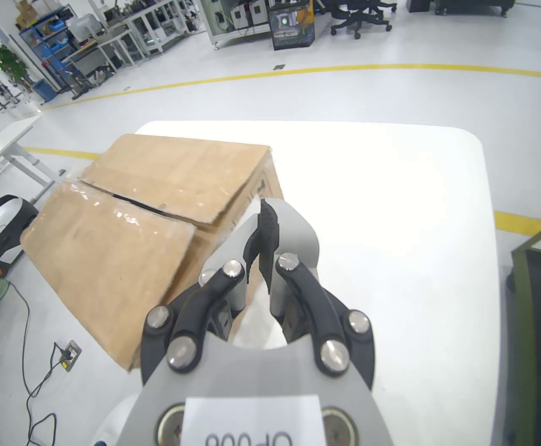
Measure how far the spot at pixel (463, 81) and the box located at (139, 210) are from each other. 7.1 feet.
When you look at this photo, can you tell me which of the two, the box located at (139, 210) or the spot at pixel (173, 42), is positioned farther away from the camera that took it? The spot at pixel (173, 42).
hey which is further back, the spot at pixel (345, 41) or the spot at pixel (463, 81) The spot at pixel (345, 41).
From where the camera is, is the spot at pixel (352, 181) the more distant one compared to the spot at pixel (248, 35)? No.
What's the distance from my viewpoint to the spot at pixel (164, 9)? 12.6 feet.
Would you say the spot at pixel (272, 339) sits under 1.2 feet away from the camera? Yes.
